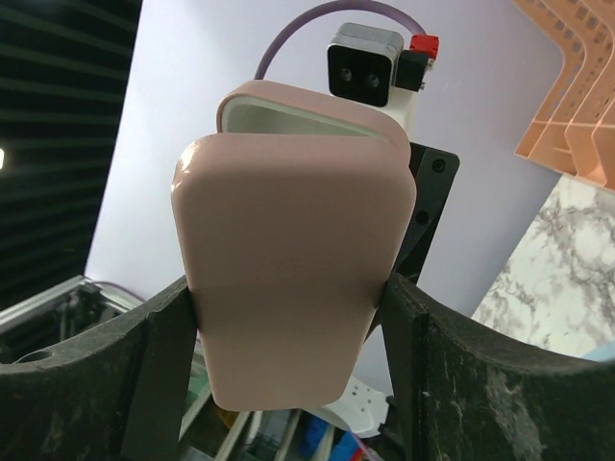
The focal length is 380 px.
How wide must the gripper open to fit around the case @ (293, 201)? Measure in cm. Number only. 6.9
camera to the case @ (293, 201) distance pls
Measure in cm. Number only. 10.5
